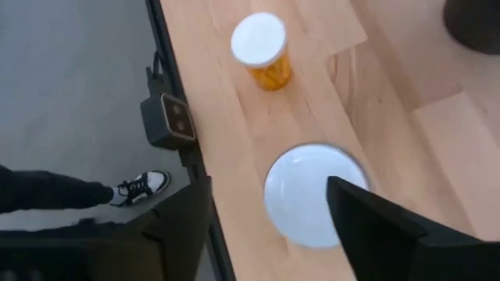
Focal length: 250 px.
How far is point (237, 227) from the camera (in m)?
0.247
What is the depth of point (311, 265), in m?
0.222
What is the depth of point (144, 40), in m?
1.436
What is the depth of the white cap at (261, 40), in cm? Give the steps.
Actual span ≈ 4.4 cm
Edges: (231, 40), (285, 40)
Apparent span = 285 - 231 = 54 px
Distance = focal length * actual span / apparent span = 250 * 4.4 / 54 = 20.4 cm
